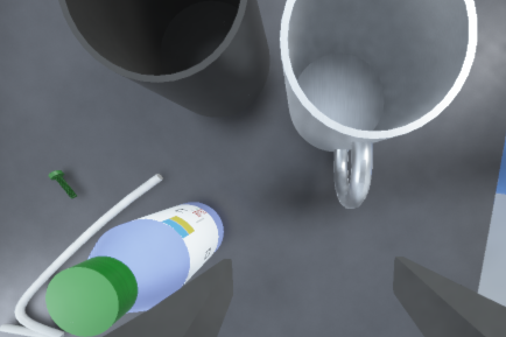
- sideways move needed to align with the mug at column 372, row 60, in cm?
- Around 5.0cm to the right.
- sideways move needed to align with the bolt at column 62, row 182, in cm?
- Around 19.7cm to the left.
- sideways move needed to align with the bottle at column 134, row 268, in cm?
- Around 8.3cm to the left.
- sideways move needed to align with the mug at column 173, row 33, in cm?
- Around 10.0cm to the left.
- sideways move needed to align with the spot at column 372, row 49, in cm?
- Around 4.6cm to the right.
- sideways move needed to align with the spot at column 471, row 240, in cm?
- Around 14.2cm to the right.
